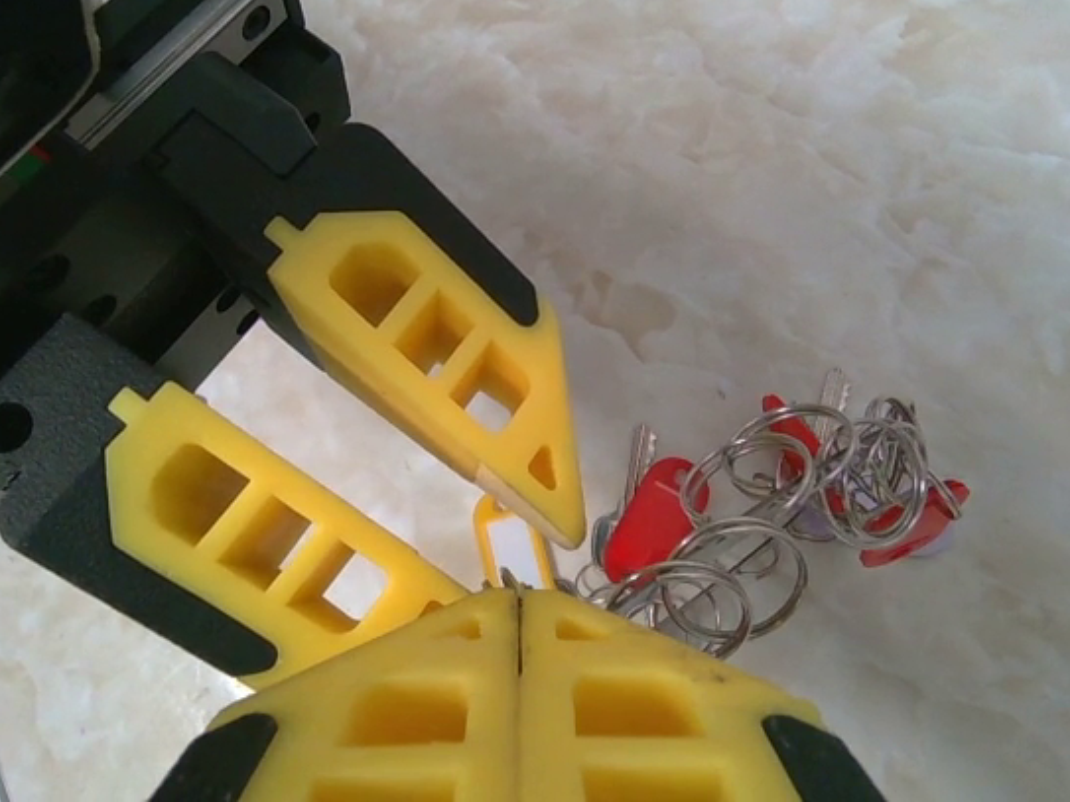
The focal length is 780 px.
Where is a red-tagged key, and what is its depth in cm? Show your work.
Location: (651, 527)
Endpoints: (627, 507), (682, 539)
Span in pixels = √((682 − 627)² + (539 − 507)²) = 64 px
Real span ≈ 2.0 cm
Depth = focal length × real span ÷ span in pixels = 780 × 2.0 ÷ 64 = 24.4 cm
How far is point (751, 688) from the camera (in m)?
0.067
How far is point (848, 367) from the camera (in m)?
0.269
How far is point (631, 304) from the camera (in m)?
0.300
